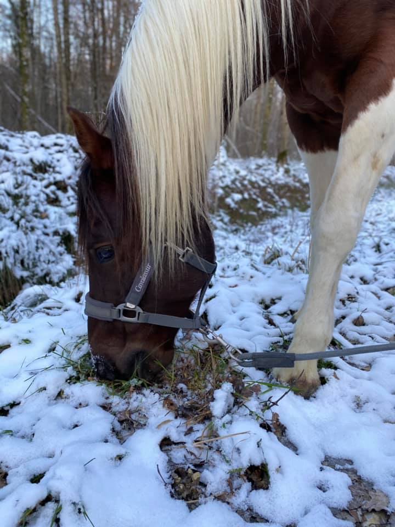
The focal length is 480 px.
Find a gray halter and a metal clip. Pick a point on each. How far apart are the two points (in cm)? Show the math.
Gray halter: at (139, 292), depth ≈ 85.0 cm
Metal clip: at (220, 341), depth ≈ 89.1 cm
Offset in the image plane ≈ 17.5 cm
Depth offset = 89.1 − 85.0 = 4.1 cm
Total distance = √(offset in the image plane² + depth offset²) = √(17.5² + 4.1²) = 18.0 cm
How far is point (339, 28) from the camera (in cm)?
91.0
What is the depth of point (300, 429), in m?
0.836
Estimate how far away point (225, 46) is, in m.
0.850
